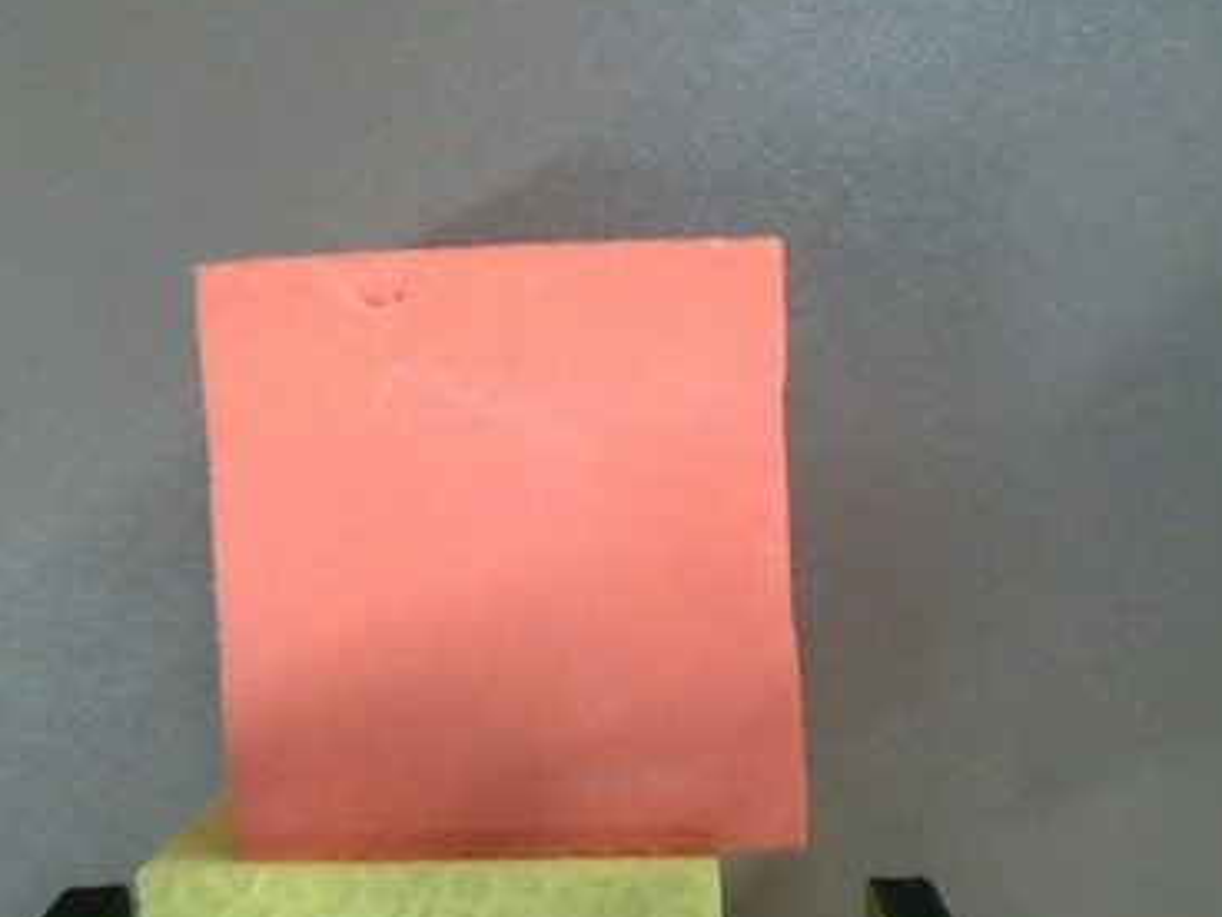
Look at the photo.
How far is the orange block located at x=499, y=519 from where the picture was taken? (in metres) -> 0.128 metres.
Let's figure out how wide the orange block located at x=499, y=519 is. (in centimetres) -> 5.8 centimetres.
